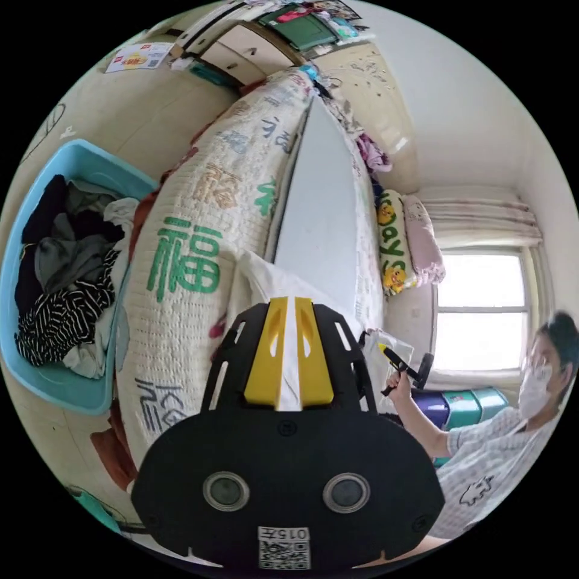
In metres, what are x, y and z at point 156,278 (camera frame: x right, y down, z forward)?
(-0.185, -0.024, 0.188)

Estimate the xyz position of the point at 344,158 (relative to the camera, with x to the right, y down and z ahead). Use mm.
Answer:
(322, -833, 799)

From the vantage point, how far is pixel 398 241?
1.403 metres

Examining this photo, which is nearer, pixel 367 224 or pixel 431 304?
pixel 367 224

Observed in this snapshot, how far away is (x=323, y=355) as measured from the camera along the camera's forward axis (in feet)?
0.259

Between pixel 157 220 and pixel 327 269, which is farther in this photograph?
pixel 327 269

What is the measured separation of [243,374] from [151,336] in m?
0.200

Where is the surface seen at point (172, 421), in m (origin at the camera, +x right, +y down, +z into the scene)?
(-0.174, 0.184, 0.169)

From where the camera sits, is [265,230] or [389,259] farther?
[389,259]

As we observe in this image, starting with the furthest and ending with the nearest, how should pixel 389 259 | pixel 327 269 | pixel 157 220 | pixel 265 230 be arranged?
pixel 389 259 > pixel 327 269 > pixel 265 230 > pixel 157 220

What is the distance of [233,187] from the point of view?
0.882 feet

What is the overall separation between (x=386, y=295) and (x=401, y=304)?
32.0 centimetres

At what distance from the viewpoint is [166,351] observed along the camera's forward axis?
18.6cm

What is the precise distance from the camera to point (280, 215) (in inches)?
13.52

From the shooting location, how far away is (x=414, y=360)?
1.650 meters

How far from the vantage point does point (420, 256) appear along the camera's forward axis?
4.155ft

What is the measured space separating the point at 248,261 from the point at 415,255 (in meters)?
1.645

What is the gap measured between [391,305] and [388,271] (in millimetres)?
720

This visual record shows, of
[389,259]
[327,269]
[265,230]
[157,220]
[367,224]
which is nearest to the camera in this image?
[157,220]

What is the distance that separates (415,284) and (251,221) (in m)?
1.864

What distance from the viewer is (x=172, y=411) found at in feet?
0.569

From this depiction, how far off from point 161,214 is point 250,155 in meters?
0.237

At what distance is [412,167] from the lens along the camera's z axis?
156.3cm
